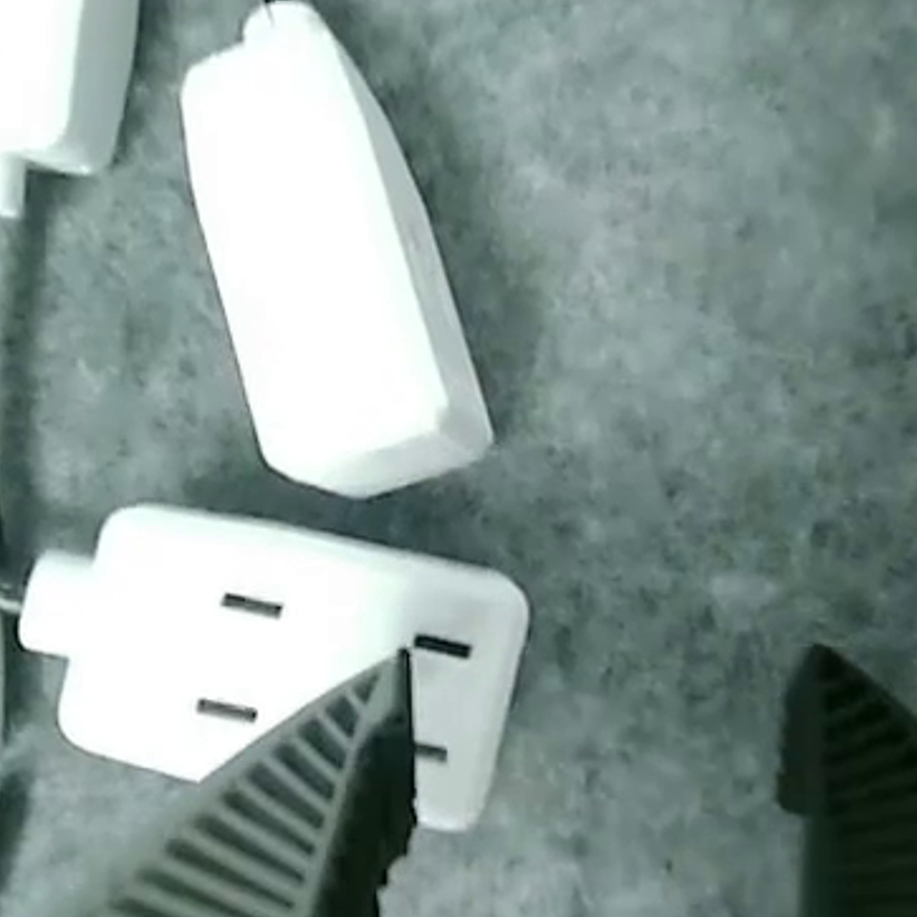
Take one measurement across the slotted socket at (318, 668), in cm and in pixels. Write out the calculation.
Real size ~ 5.7 cm
Edge pixels: (24, 610), (510, 706)
Size in the image = sqrt((510 - 24)**2 + (706 - 610)**2) = 495 px
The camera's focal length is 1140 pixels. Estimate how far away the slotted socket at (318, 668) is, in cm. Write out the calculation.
Depth = focal length * real size / size in the image = 1140 * 5.7 / 495 = 13.1 cm
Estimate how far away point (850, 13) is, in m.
0.151
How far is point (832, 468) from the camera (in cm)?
15.0
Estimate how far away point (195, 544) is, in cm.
12.9
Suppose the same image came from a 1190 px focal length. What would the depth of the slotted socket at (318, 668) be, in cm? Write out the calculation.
Depth = focal length * real size / size in the image = 1190 * 5.7 / 495 = 13.7 cm
